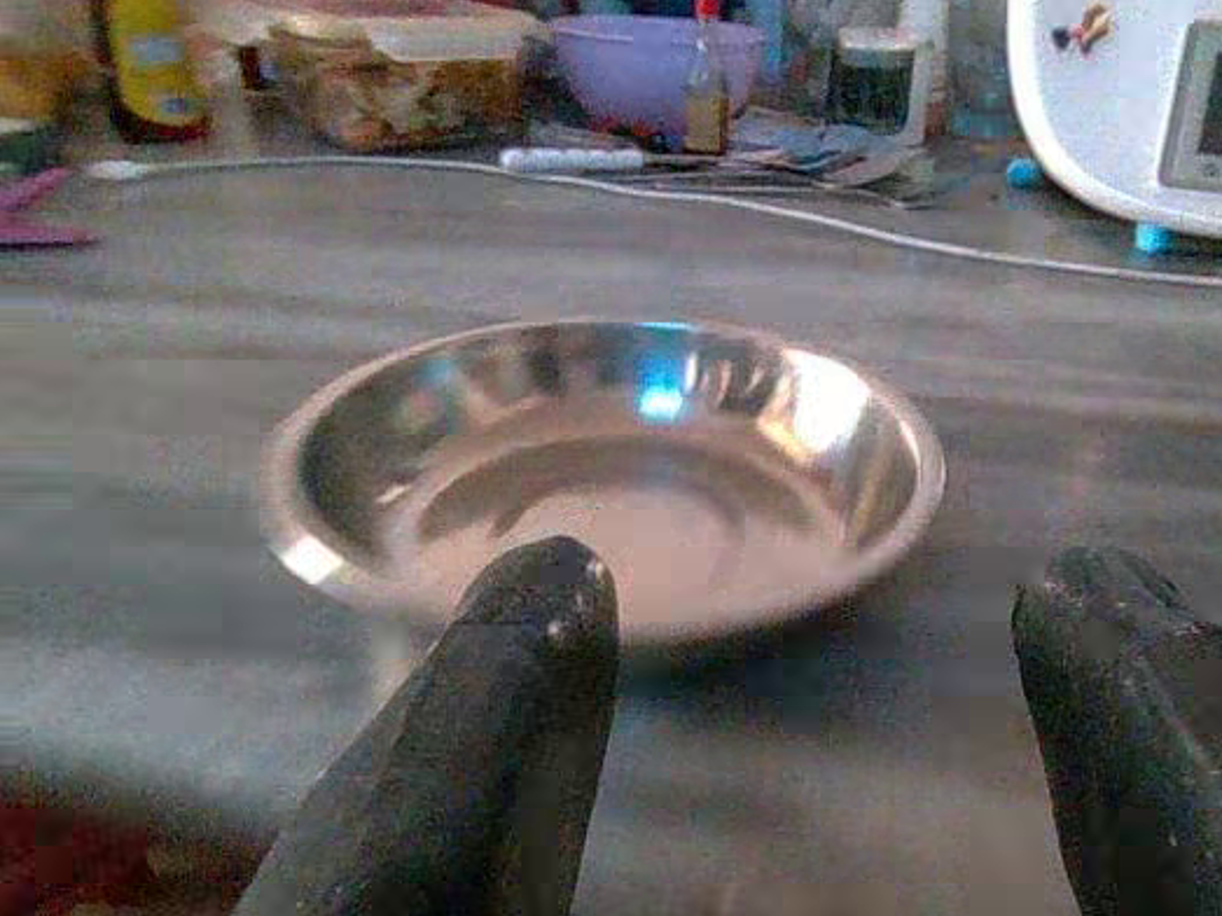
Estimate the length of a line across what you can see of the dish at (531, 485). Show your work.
Actual span: about 13.4 cm
Edges: (262, 474), (940, 502)
Apparent span = sqrt((940 - 262)^2 + (502 - 474)^2) = 679 px
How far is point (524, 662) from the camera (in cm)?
7.3
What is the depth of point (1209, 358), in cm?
33.8
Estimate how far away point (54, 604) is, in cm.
18.9
